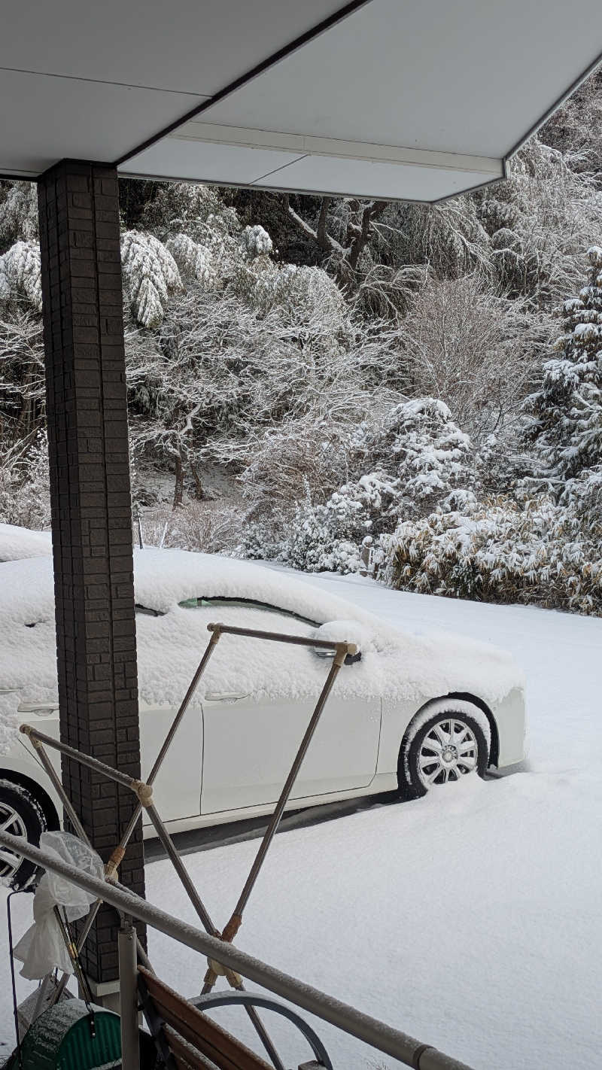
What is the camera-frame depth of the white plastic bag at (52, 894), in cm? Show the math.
Edge pixels: (74, 835), (39, 981)
True span parallel to the image plane ≈ 33.1 cm
Span in pixels = √((74 − 39)² + (981 − 835)²) = 150 px
Focal length ≈ 1070 px
Depth = focal length × true span / span in pixels = 1070 × 33.1 / 150 = 236.1 cm
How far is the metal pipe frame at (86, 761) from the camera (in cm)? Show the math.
Edge pixels: (20, 730), (148, 793)
True span parallel to the image plane ≈ 40.9 cm
Span in pixels = √((148 − 20)² + (793 − 730)²) = 143 px
Depth = focal length × true span / span in pixels = 1070 × 40.9 / 143 = 306.0 cm
